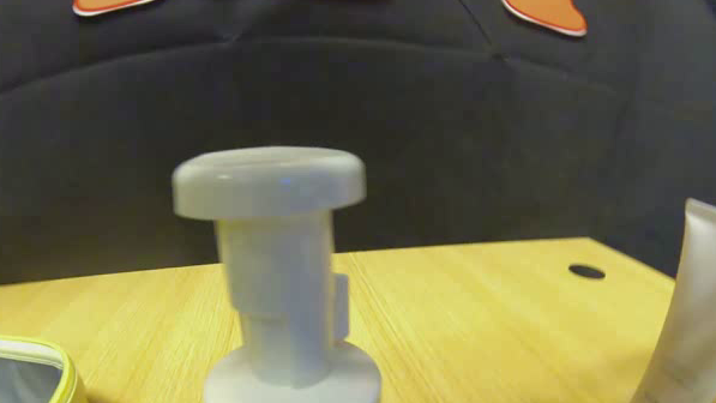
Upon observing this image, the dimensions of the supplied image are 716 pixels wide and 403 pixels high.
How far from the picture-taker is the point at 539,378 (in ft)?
0.85

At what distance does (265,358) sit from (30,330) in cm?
43.8

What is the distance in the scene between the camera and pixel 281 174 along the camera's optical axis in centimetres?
7.0

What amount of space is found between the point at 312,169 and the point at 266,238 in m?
0.02

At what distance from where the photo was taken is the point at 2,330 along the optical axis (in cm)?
29.7

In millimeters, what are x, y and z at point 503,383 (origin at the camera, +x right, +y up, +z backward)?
(125, -158, -264)

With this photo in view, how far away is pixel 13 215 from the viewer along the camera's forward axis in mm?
390

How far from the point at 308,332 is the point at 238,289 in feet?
0.07

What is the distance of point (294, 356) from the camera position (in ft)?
0.27

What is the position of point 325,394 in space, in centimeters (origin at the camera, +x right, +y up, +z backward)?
(-0.7, -5.3, -8.3)

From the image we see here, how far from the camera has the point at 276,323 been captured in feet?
0.26

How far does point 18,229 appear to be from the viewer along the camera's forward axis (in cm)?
39.7

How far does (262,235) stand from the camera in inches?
2.92

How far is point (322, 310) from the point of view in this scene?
0.271 feet

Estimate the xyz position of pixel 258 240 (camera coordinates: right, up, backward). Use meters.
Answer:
(-0.020, -0.009, -0.074)
